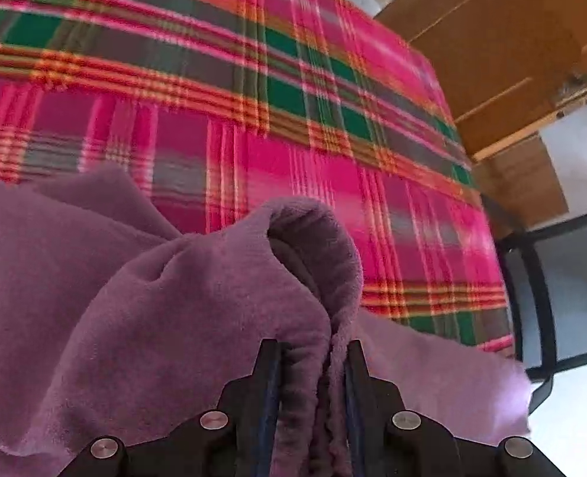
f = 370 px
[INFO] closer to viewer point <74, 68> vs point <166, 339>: Point <166, 339>.
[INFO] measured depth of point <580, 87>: 66 centimeters.
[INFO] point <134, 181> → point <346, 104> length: 22 centimeters.
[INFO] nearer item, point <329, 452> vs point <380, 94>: Point <329, 452>.
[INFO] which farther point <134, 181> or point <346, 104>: Point <346, 104>.
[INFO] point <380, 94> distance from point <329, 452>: 38 centimeters.
